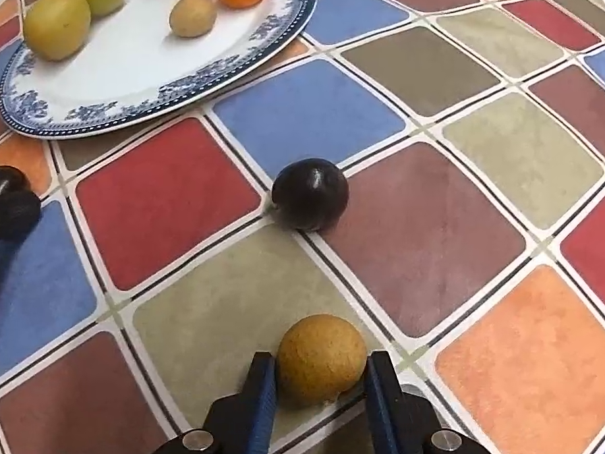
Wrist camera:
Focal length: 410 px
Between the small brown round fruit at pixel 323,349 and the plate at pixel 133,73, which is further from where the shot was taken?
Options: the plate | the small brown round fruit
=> the plate
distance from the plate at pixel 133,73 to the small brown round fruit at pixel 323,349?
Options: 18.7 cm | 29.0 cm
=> 18.7 cm
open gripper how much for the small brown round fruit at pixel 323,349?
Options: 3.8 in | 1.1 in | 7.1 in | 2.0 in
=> 1.1 in
